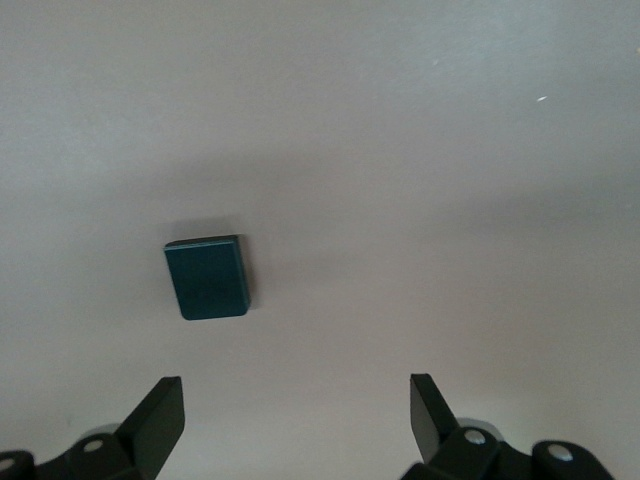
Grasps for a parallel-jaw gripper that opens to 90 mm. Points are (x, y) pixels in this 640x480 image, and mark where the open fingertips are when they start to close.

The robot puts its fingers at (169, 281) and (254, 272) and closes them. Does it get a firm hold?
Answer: Yes

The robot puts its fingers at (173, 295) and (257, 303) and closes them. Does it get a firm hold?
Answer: Yes

